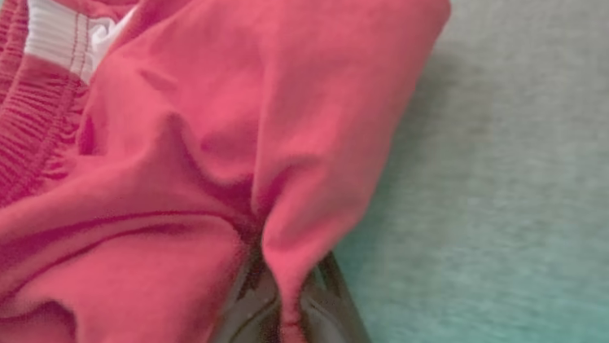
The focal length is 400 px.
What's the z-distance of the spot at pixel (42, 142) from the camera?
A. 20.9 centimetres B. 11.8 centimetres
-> B
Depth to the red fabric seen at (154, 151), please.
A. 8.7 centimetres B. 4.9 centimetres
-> A
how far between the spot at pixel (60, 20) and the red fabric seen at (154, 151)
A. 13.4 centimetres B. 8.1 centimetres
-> B
